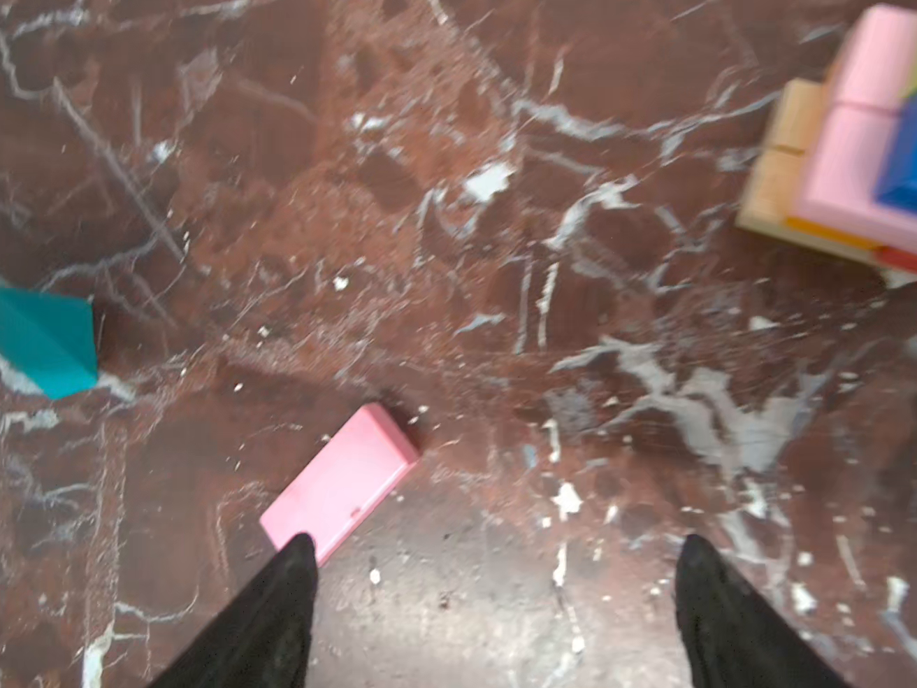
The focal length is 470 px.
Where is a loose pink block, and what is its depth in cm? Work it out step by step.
Position in the image: (342, 484)
Opposite edges: (314, 456), (372, 510)
Apparent size = √((372 − 314)² + (510 − 456)²) = 79 px
Actual size ≈ 3.1 cm
Depth = focal length × actual size / apparent size = 470 × 3.1 / 79 = 18.4 cm
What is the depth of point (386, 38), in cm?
22.6
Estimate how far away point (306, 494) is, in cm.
18.6
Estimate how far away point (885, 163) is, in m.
0.13
